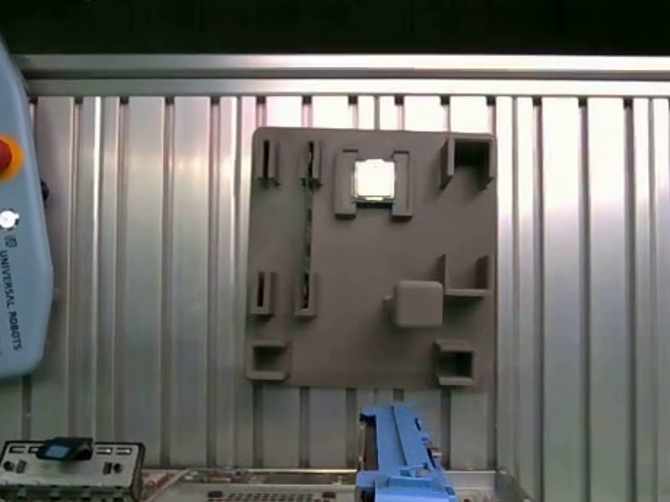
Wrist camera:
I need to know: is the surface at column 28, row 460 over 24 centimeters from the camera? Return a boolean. True
